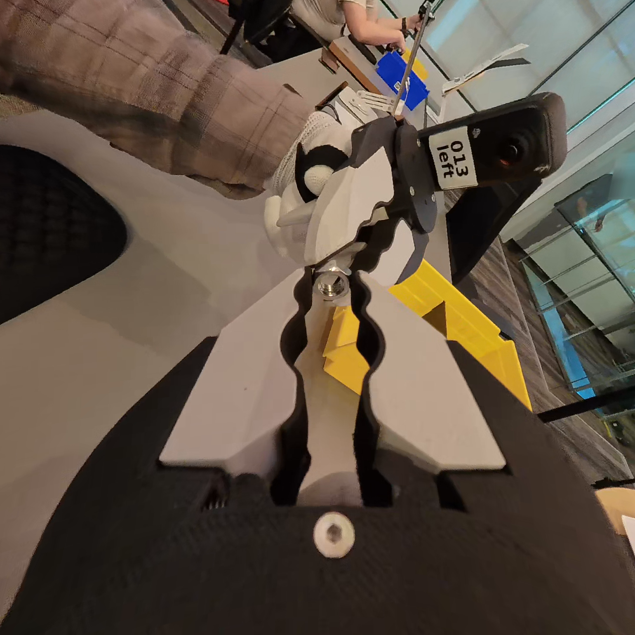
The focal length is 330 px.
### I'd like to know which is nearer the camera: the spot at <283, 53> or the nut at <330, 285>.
The nut at <330, 285>

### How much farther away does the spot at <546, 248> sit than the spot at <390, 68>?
3.12 m

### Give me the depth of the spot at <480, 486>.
0.06 m

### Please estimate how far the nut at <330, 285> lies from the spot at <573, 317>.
5.72 m

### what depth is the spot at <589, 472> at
2.56 m

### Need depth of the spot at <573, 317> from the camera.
4.56 m

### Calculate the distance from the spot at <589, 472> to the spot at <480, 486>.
3.48 m

